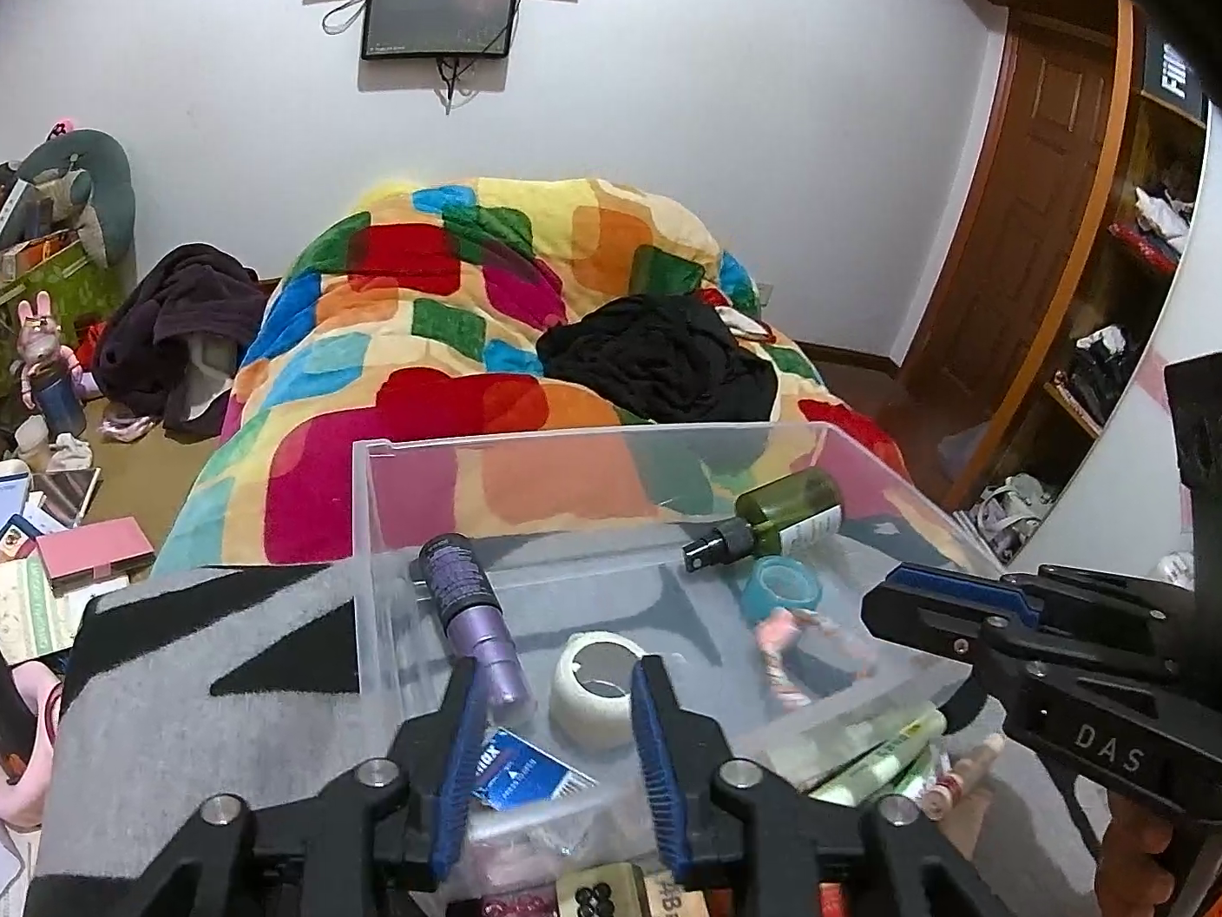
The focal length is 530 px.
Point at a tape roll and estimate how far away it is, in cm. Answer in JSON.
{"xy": [592, 681], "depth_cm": 19.3}
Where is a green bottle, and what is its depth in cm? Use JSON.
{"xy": [789, 512], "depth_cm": 25.7}
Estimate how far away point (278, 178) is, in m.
1.133
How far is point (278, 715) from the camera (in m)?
0.175
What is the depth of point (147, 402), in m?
0.659
